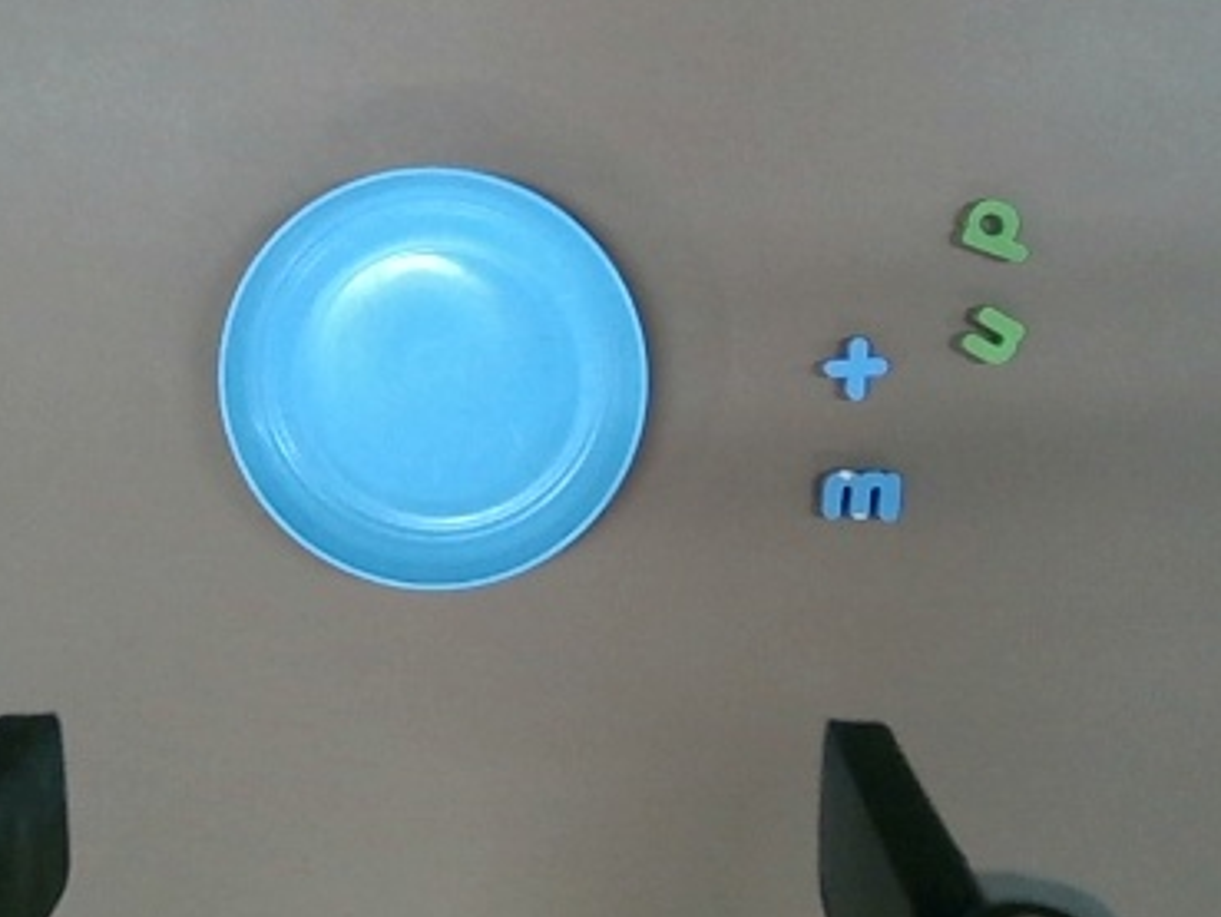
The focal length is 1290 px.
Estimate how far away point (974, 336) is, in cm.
61.1
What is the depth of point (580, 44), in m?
0.60
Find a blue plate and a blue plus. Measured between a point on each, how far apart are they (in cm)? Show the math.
Blue plate: at (435, 342), depth ~ 61.3 cm
Blue plus: at (855, 369), depth ~ 61.1 cm
Difference across the image ~ 20.0 cm
Depth difference = 61.3 - 61.1 = 0.2 cm
Straight-line distance = sqrt(difference across the image**2 + depth difference**2) = sqrt(20.0**2 + 0.2**2) = 20.0 cm
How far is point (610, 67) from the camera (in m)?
0.60
